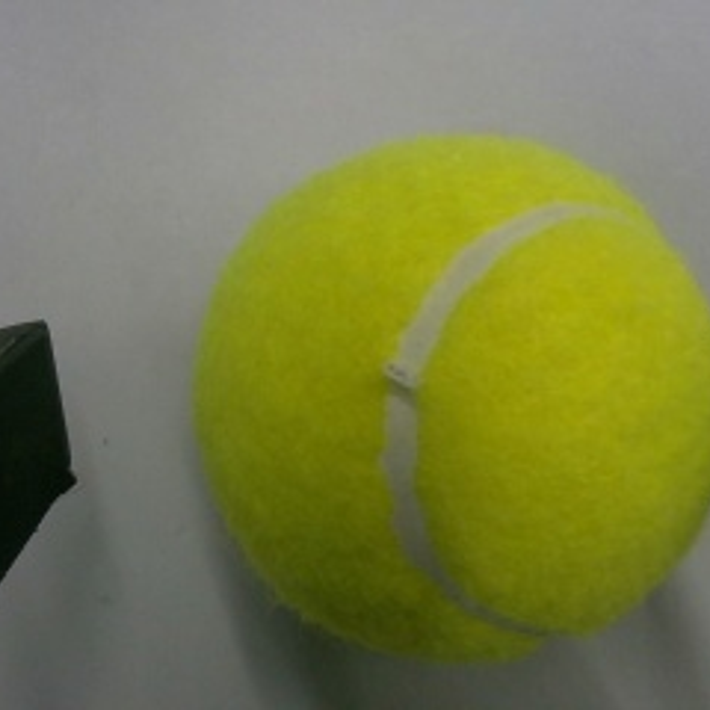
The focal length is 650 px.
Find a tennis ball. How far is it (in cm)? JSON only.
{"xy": [462, 380], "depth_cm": 5.8}
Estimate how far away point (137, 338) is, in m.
0.129
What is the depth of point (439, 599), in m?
0.064
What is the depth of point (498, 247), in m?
0.061
